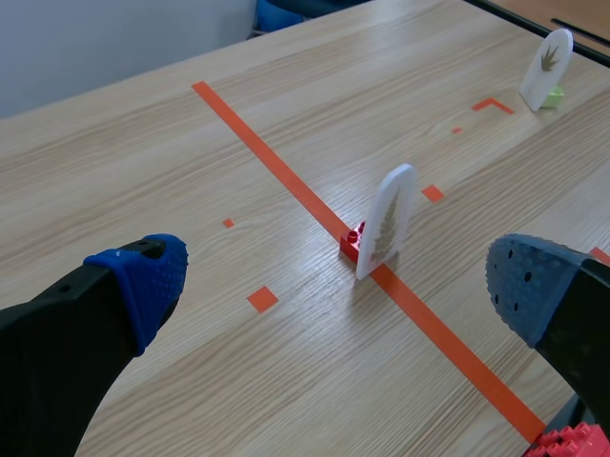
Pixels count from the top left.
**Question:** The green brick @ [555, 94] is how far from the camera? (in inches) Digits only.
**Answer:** 19.1

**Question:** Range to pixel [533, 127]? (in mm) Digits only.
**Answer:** 477

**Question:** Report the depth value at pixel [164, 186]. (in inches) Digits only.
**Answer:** 15.5

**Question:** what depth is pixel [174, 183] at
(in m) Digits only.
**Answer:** 0.395

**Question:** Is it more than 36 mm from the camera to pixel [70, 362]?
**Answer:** yes

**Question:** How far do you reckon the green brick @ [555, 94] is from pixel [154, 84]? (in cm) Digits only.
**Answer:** 53.0

